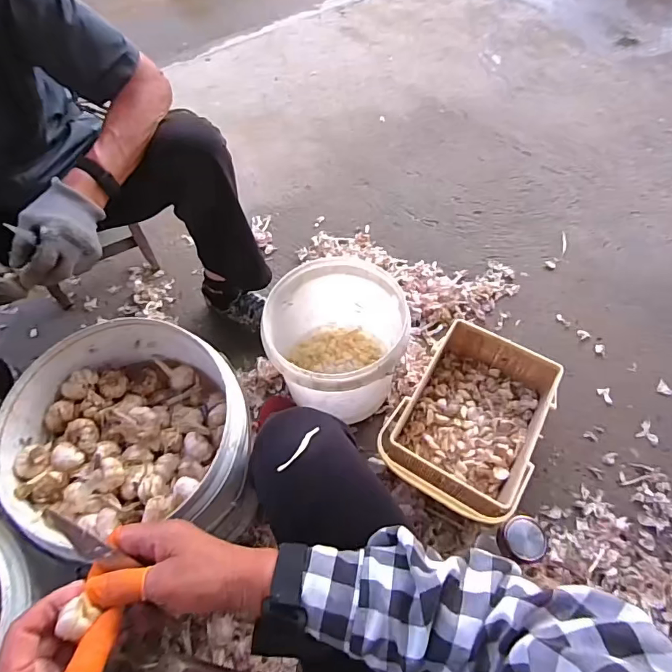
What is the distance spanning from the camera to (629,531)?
817 mm

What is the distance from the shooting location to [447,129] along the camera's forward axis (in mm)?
1413

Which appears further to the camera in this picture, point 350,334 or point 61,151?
point 350,334

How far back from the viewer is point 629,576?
77.3cm

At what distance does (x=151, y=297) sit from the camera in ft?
3.588

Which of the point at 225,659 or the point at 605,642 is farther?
the point at 225,659

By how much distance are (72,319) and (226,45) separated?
1.225 meters

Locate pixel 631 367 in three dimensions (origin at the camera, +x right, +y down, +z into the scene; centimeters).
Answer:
(63.3, 6.8, 99.2)

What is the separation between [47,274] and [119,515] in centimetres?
30.9

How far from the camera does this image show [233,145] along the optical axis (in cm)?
141.2

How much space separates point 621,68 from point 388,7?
874 mm

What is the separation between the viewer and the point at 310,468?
1.353 ft

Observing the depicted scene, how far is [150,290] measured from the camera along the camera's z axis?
1.101m

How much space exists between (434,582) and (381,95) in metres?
1.512

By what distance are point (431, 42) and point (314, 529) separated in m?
1.819

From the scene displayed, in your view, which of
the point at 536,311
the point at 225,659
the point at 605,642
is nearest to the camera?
the point at 605,642

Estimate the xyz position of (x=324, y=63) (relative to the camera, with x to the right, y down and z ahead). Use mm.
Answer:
(-40, -954, 1621)

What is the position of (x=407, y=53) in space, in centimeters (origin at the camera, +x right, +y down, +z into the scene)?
(25.6, -101.7, 166.3)

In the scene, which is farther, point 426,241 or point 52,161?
point 426,241

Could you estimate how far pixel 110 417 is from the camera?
0.661 m

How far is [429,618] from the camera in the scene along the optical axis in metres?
0.327

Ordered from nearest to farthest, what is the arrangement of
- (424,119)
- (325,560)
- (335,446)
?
(325,560)
(335,446)
(424,119)

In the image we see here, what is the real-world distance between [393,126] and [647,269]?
2.647 feet
